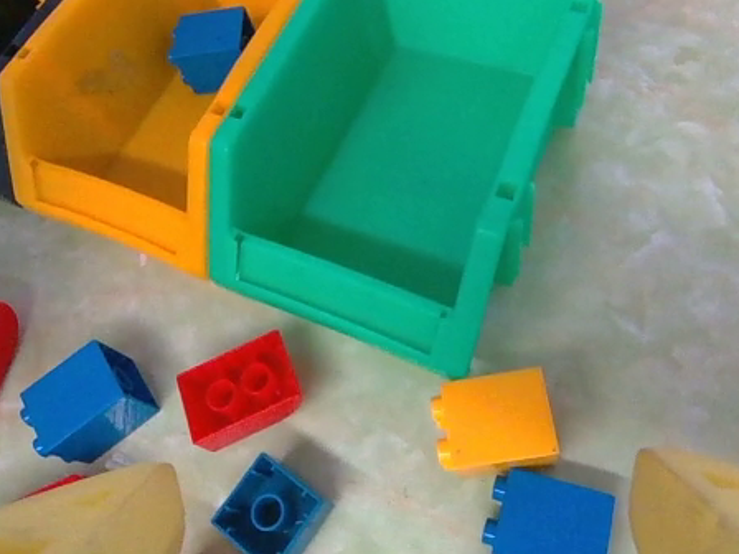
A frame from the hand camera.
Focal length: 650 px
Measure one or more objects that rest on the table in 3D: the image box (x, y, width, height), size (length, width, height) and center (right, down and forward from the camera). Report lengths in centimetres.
- red toy block: [177, 331, 125, 121], [4.8, 3.5, 2.4], [-5.2, 5.1, 28.0] cm

